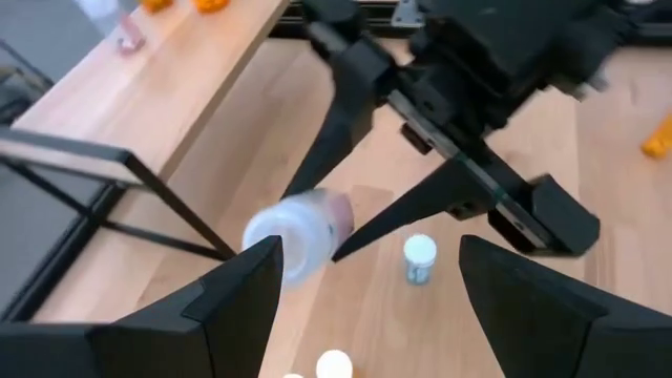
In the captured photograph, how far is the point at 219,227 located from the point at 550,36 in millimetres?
368

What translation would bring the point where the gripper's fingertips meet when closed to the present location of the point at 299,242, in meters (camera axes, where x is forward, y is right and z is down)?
(0.014, -0.024, -0.001)

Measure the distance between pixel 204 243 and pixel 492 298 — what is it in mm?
361

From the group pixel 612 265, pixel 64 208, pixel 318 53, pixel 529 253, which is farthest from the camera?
pixel 64 208

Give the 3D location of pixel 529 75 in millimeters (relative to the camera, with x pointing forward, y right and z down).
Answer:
(121, 69, -42)

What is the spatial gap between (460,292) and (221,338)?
291 millimetres

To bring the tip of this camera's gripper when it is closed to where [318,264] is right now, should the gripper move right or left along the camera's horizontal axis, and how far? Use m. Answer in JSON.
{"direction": "left", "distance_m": 0.018}

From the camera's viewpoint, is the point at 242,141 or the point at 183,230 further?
the point at 242,141

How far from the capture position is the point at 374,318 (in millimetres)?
314

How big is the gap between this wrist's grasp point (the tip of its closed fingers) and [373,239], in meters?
0.054

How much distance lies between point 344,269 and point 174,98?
227 millimetres

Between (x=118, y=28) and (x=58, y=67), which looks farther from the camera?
(x=58, y=67)

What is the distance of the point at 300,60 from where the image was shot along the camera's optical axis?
1.795 feet

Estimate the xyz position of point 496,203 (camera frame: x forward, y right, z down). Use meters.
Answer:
(0.146, 0.068, 0.005)

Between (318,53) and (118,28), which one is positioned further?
(118,28)

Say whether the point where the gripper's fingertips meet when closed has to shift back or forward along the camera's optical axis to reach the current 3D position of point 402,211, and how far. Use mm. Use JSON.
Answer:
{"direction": "forward", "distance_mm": 51}

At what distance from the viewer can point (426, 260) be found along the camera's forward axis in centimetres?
27.3

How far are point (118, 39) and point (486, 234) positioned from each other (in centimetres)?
42.6

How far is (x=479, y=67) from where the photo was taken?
0.147m

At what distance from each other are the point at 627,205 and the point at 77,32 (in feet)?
11.175

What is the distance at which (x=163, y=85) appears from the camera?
31.7 centimetres

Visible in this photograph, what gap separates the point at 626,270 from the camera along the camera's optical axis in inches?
11.79

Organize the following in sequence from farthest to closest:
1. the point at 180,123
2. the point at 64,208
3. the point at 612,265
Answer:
1. the point at 64,208
2. the point at 612,265
3. the point at 180,123

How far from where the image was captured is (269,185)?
1.374 ft

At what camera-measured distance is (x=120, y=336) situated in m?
0.039

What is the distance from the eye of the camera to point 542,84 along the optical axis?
0.131m

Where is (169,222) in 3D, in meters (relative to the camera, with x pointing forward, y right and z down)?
(0.414, -0.207, 0.036)
